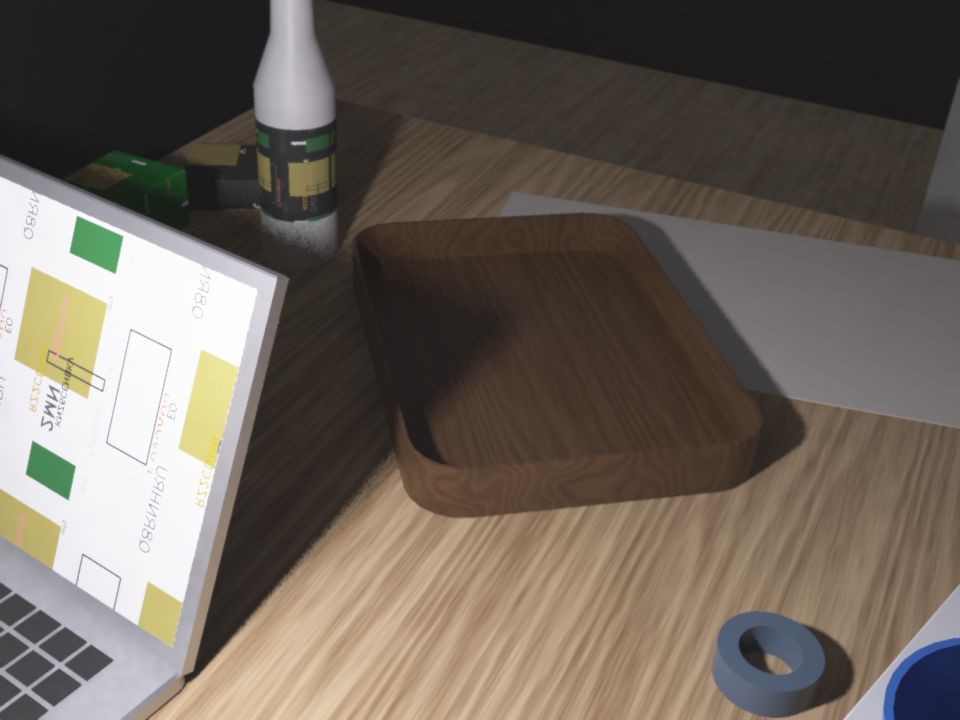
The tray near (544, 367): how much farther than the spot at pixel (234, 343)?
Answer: 28.4 centimeters
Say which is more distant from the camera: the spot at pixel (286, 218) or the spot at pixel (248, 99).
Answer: the spot at pixel (248, 99)
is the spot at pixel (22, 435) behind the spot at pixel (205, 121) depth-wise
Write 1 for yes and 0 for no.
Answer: 0
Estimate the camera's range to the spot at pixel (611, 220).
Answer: 94.4 centimeters
